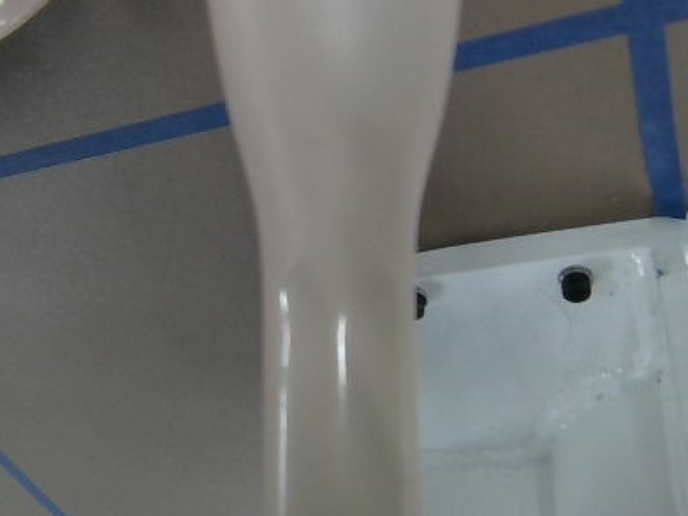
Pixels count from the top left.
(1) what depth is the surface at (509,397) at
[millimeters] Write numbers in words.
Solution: three hundred fifty-eight millimetres
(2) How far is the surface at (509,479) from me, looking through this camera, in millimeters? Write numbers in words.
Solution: three hundred eighty-four millimetres
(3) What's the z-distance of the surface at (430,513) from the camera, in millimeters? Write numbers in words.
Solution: three hundred eighty-five millimetres
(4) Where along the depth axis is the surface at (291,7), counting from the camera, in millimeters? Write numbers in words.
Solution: one hundred thirty-six millimetres
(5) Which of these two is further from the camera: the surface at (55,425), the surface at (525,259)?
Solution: the surface at (55,425)
